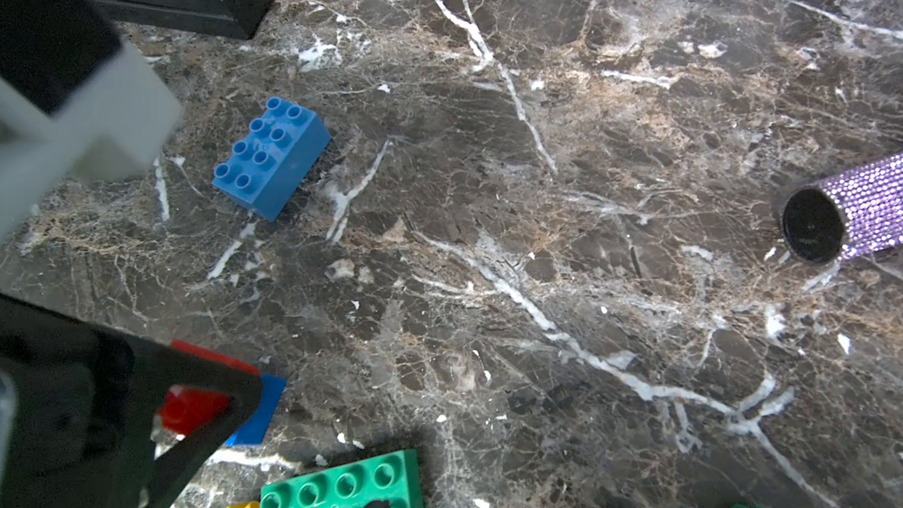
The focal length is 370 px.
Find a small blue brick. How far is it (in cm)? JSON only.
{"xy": [272, 160], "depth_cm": 20.9}
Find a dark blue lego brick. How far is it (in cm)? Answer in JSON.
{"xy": [250, 435], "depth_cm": 17.6}
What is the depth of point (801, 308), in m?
0.18
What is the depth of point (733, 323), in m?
0.18
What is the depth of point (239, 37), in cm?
27.2
